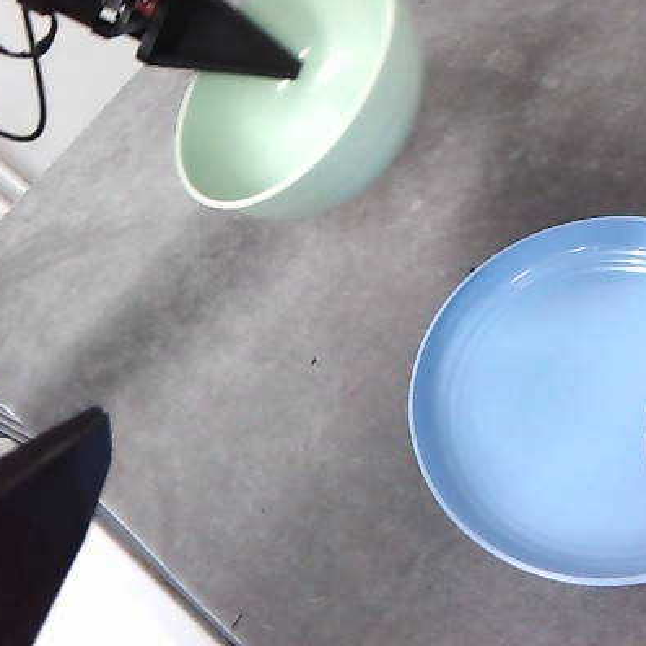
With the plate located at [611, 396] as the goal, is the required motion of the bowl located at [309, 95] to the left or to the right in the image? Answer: Right
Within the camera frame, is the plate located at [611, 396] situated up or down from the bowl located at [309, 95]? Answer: Down
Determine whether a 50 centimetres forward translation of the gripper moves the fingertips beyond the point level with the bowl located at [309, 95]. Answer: Yep
